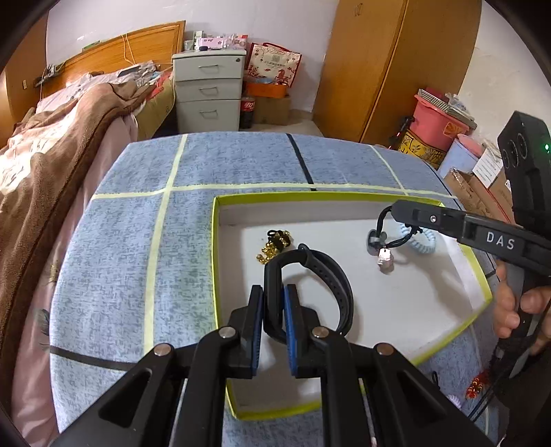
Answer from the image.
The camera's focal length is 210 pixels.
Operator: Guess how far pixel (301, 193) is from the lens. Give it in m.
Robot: Around 0.174 meters.
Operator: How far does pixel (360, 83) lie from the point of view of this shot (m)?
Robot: Somewhere near 0.834 meters.
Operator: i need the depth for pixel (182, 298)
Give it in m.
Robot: Maybe 0.136 meters.
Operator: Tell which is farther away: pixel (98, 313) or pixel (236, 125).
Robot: It's pixel (236, 125).
